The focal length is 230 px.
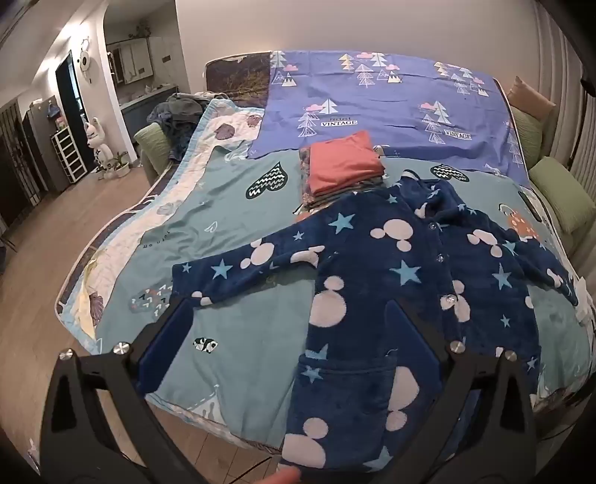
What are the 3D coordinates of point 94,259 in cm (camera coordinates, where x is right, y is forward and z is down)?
(-61.1, 52.9, 7.9)

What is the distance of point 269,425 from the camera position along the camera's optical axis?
22.0 cm

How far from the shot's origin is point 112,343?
0.366 meters

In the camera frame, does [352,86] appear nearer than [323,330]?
No

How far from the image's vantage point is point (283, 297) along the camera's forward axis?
37.8 cm

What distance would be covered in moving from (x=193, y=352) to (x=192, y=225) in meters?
0.396

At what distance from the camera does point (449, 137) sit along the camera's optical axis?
0.775m

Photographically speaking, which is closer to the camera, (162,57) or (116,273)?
(116,273)

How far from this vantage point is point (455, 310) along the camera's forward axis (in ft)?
0.802

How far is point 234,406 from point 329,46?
1601mm

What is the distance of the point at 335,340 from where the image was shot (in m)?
0.268

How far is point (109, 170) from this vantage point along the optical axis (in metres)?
2.165

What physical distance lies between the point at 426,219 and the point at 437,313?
206mm

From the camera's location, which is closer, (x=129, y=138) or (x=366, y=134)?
(x=366, y=134)

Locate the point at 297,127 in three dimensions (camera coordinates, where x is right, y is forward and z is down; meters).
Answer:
(0.045, 0.969, -0.489)

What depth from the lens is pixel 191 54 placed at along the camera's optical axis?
1222 mm

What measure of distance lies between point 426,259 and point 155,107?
1389 millimetres
